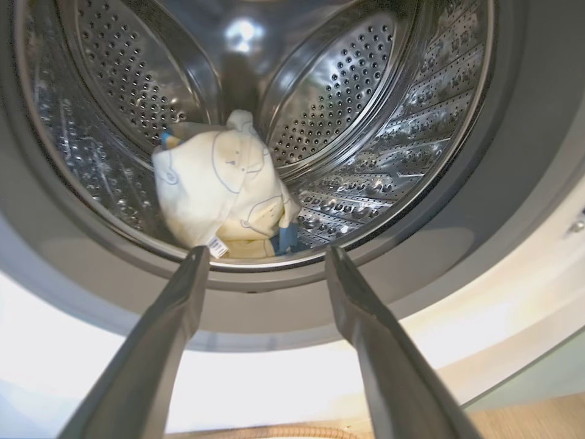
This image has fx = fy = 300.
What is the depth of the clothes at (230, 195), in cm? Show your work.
Physical span ~ 12.9 cm
Edges: (168, 226), (277, 172)
Span in pixels = sqrt((277 - 168)**2 + (226 - 172)**2) = 122 px
Distance = focal length * physical span / span in pixels = 300 * 12.9 / 122 = 31.7 cm
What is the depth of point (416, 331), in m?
0.26
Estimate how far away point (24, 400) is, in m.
0.25
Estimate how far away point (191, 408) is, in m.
0.30
